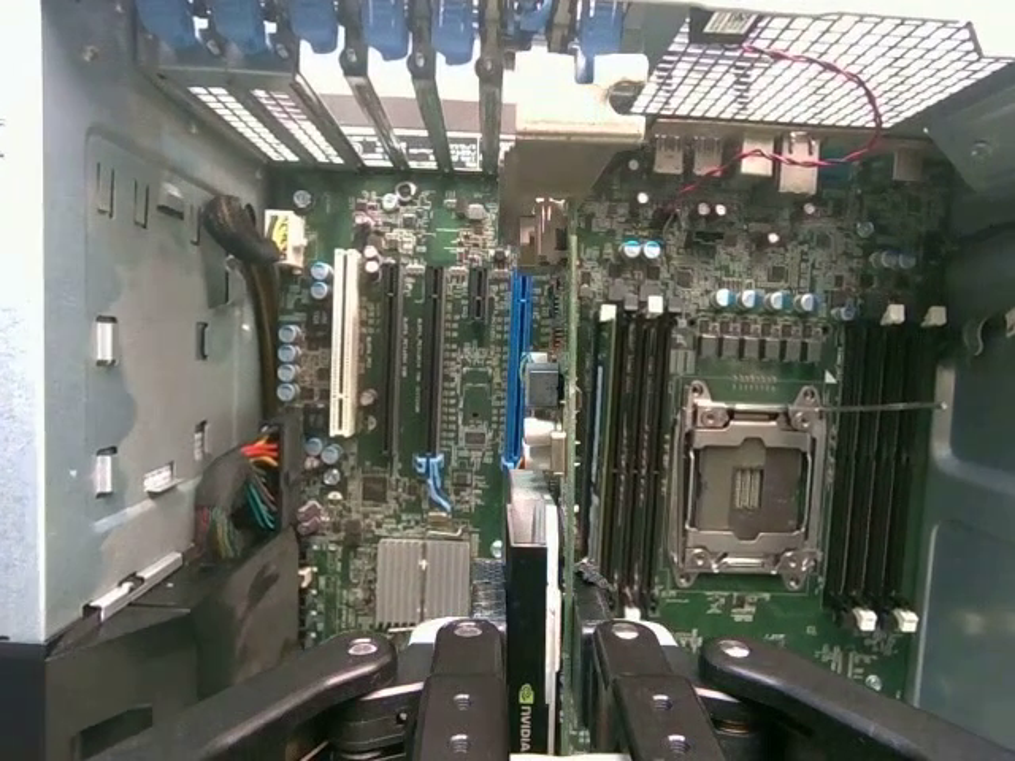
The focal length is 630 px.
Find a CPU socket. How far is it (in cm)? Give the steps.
Pixel: (749, 460)
Endpoints: (743, 572), (750, 404)
Size in pixels = √((750 - 743)² + (572 - 404)²) = 168 px
True size ≈ 8.3 cm
Depth = focal length · true size / size in pixels = 630 · 8.3 / 168 = 31.1 cm
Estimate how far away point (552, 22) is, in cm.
17.9
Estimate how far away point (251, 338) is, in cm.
28.5
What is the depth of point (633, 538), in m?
0.304
